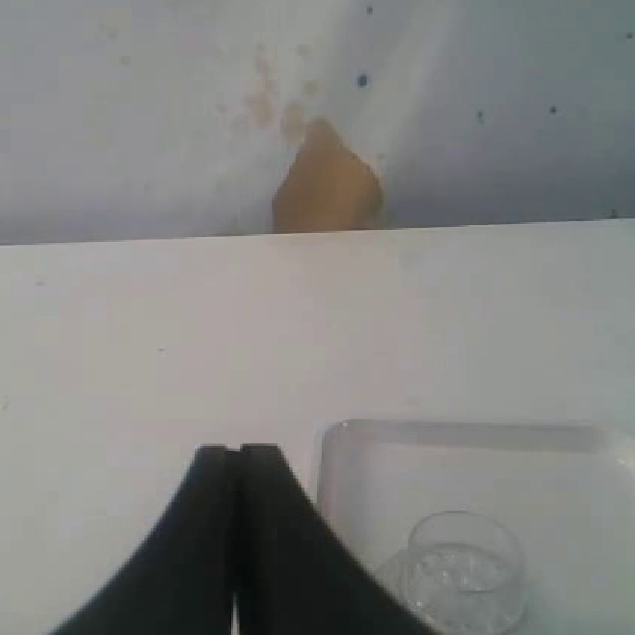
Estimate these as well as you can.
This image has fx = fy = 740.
> Shift needed to aim at the white tray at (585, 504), excluding any forward motion?
17.7 cm to the right, 15.9 cm down
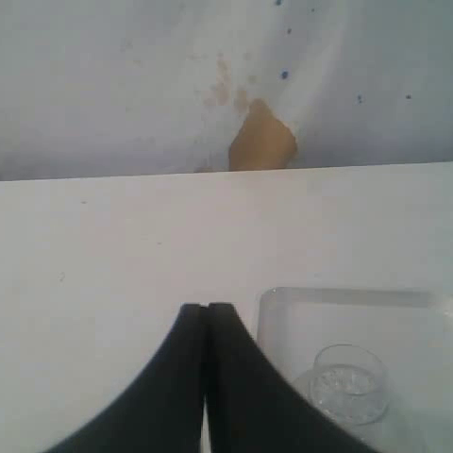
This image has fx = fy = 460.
> Shift needed to aim at the white tray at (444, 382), excluding any forward motion?
17.4 cm to the right, 16.5 cm down
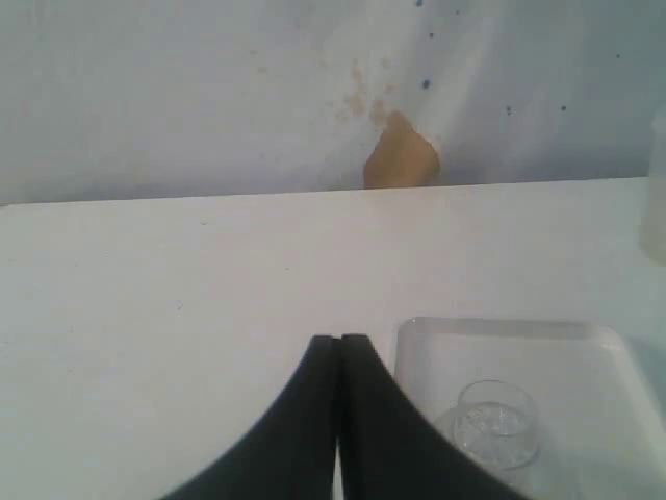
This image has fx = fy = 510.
> Shift needed to aim at the white tray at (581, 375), excluding any forward motion?
17.8 cm to the right, 15.9 cm down
